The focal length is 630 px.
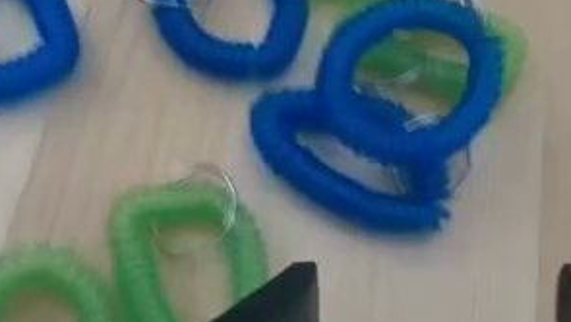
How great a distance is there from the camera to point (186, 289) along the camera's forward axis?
0.163 m

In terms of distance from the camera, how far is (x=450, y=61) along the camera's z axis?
190 mm

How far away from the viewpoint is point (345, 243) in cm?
17.1

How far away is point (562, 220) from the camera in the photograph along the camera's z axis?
17.7 centimetres

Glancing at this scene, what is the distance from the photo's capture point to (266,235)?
0.558ft

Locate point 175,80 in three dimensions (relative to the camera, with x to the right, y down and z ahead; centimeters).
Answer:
(-3.0, -2.2, 18.6)

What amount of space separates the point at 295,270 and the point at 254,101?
3.53 inches

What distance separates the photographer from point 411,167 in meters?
0.168

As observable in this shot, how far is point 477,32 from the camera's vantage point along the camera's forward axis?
0.177 meters

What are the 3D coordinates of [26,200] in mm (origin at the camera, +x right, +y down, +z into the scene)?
(-65, 10, 170)

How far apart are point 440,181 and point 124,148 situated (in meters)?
0.086

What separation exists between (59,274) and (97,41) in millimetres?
69

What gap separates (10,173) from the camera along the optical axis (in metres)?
0.173

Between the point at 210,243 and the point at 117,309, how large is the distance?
28mm

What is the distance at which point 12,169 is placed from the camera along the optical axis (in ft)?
0.569

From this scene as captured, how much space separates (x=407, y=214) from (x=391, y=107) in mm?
31

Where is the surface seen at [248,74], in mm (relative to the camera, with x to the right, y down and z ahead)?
(-10, -24, 185)

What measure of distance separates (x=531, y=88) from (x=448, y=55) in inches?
1.17
